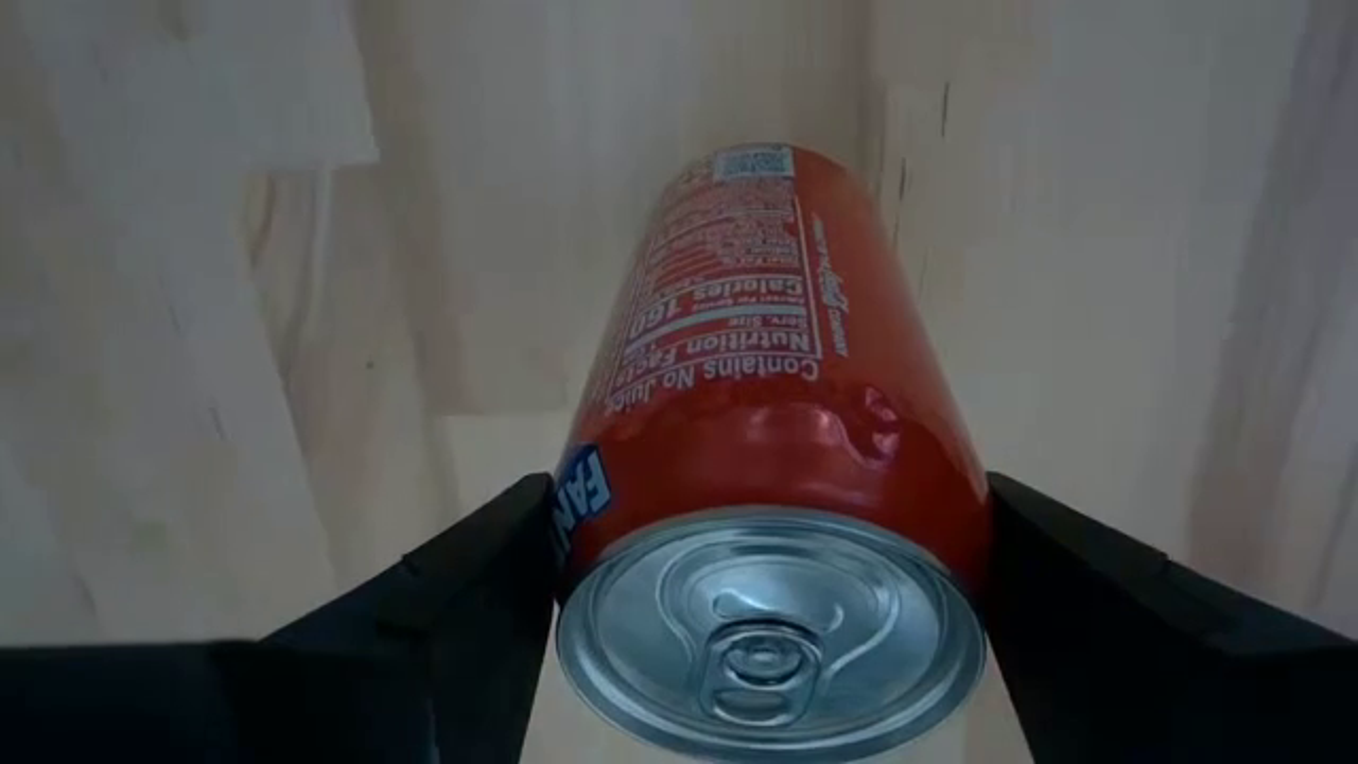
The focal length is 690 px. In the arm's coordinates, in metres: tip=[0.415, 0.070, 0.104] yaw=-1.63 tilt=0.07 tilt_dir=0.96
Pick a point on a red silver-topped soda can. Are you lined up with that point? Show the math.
Red silver-topped soda can: pixel (771, 512)
Going straight down, the gripper lands at: (754, 505)
Error right in the image ≈ 0.000 m
Error up in the image ≈ 0.018 m
Image right, in the arm's axes = (cos(yaw), sin(yaw)) = (cos(-1.63), sin(-1.63)) = (-0.059, -0.998)
Image up, in the arm's axes = (-sin(yaw), cos(yaw)) = (0.998, -0.059)
Move = error right × image right + error up × image up = 0.000 × (-0.059, -0.998) + 0.018 × (0.998, -0.059) = (0.018, -0.001) m
New position = tip + move = (0.415, 0.070) + (0.018, -0.001) = (0.433, 0.069) m
Distance to move = √(0.018² + (-0.001)²) = 0.018 m
Lined up (within 0.02 m)? 0.018 < 0.02, so yes
